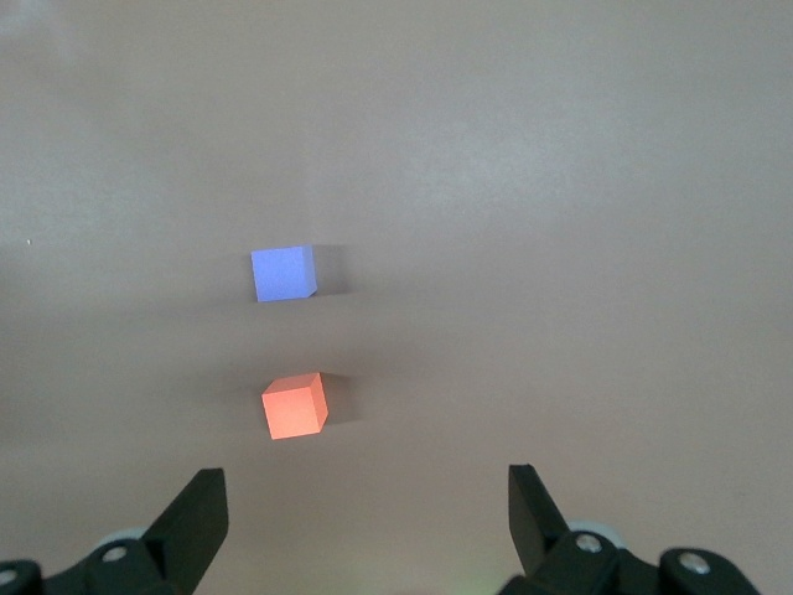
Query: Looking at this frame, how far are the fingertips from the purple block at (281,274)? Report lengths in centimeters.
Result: 42.7
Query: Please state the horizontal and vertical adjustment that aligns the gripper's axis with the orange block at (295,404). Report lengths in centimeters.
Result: left: 11.4, down: 11.9
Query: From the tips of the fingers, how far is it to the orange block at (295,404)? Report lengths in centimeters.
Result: 44.9
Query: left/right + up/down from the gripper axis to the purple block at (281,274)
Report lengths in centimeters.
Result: left: 12.3, up: 4.2
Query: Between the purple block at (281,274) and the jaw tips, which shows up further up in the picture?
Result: the purple block at (281,274)
